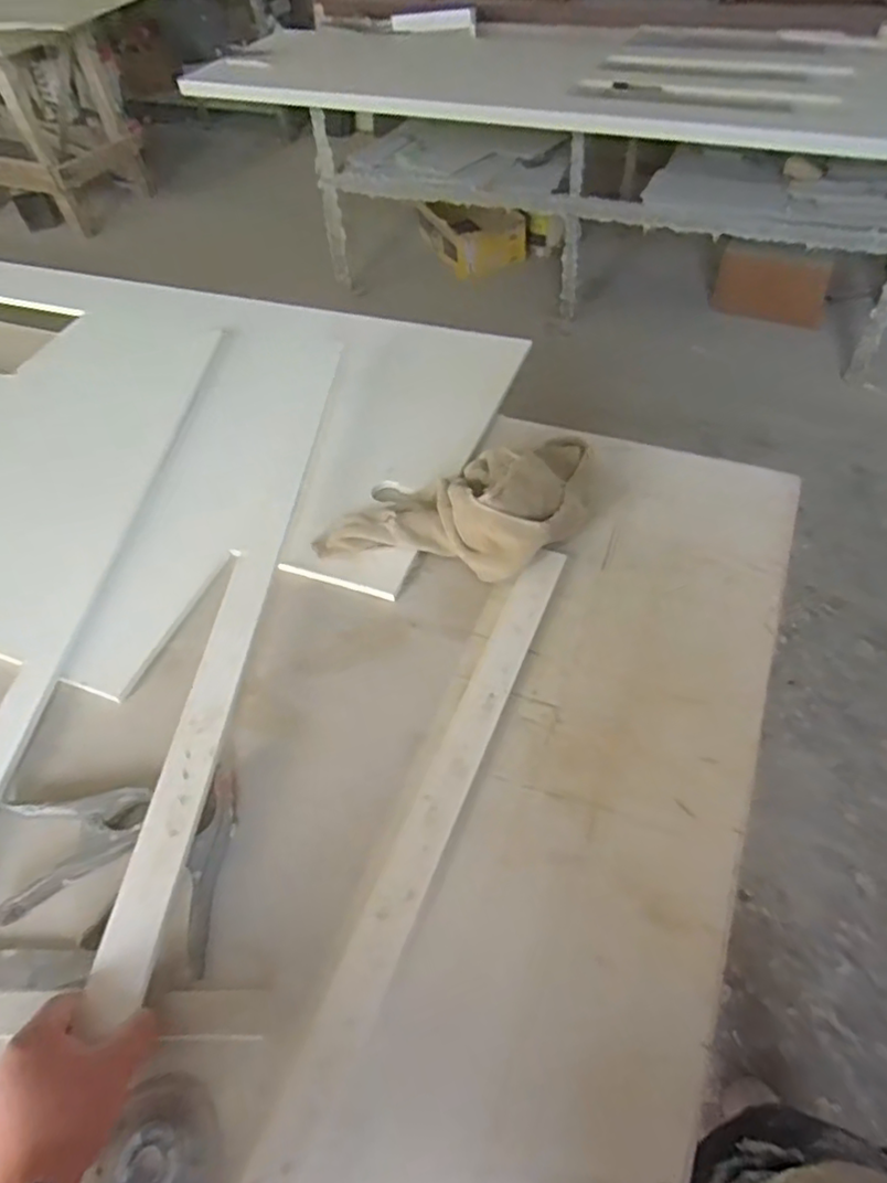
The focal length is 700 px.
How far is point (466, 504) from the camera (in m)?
0.75
